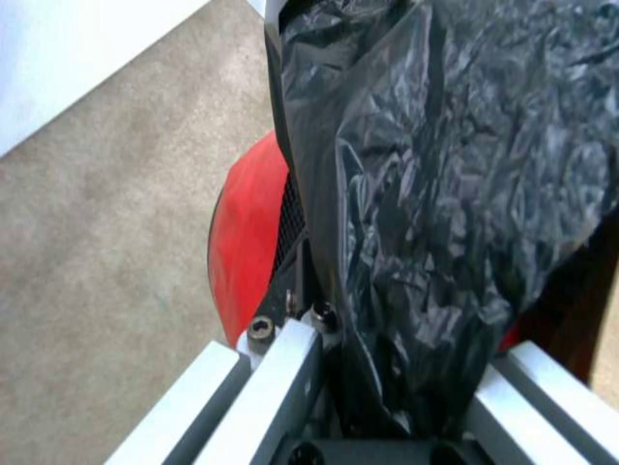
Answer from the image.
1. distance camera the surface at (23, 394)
about 14.7 in
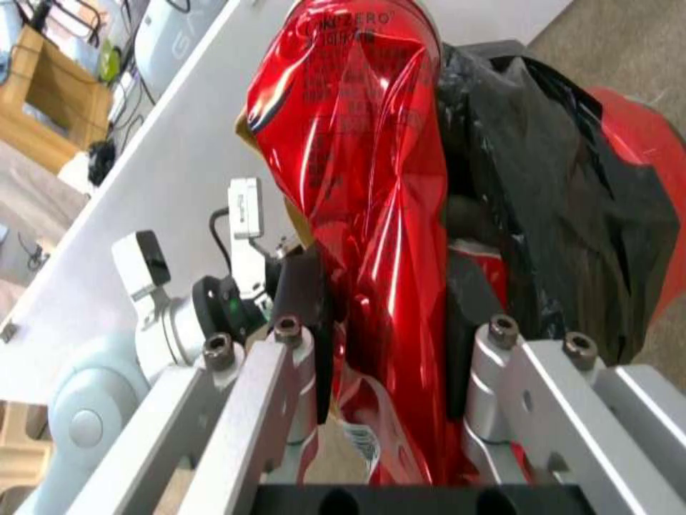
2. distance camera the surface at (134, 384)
about 12.0 in
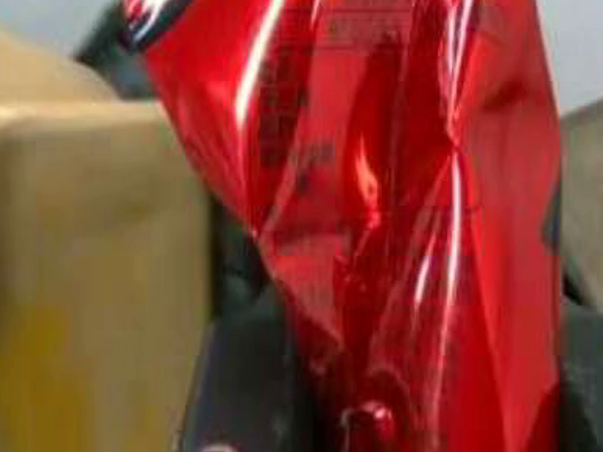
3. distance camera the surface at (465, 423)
about 3.5 in
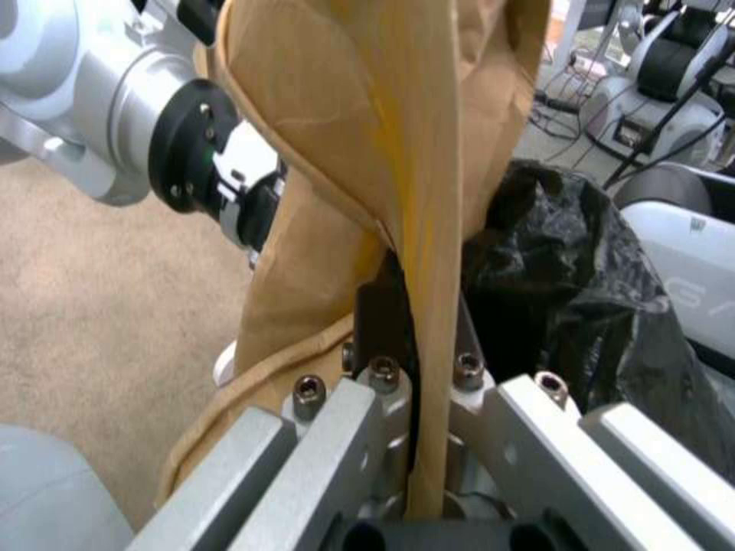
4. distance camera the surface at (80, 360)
about 30.2 in
